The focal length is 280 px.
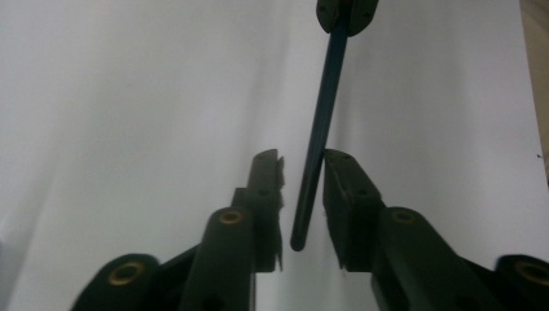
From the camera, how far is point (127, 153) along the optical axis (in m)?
0.173

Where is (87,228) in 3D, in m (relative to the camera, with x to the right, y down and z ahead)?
(-0.107, 0.042, 0.159)

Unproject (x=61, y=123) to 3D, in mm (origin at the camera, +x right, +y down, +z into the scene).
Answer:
(-138, -21, 180)

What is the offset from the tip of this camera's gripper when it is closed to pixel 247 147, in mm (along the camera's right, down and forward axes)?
(-26, -13, 58)

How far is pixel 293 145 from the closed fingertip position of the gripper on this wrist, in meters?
0.059

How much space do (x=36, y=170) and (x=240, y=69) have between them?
141mm

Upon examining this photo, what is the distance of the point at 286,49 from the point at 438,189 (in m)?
0.130

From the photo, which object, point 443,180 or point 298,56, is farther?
point 298,56

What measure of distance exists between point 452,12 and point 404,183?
0.444 ft

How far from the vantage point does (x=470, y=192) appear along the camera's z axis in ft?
0.526

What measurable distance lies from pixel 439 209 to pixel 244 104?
132 millimetres

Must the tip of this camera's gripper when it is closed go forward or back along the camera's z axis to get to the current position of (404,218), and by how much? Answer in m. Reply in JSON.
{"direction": "back", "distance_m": 0.044}

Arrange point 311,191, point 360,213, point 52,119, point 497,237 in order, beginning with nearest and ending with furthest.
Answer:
point 360,213 → point 311,191 → point 497,237 → point 52,119

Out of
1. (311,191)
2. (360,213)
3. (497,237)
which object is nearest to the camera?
(360,213)

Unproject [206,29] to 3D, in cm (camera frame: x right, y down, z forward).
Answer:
(-4.9, -9.1, 20.1)

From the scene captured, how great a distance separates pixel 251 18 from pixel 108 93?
4.41 inches

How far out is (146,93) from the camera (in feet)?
0.608

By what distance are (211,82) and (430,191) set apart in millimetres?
151

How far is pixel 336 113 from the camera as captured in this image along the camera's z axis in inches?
6.98

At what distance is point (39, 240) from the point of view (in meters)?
0.157

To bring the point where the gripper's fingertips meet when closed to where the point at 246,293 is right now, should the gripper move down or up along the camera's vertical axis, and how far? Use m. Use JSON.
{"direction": "down", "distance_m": 0.017}

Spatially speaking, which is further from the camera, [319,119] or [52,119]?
[52,119]

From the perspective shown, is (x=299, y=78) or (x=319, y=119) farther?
(x=299, y=78)

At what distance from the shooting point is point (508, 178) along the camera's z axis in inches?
6.40

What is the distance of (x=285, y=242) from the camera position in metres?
0.154

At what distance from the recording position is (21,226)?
160 mm

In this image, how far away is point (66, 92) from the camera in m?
0.188
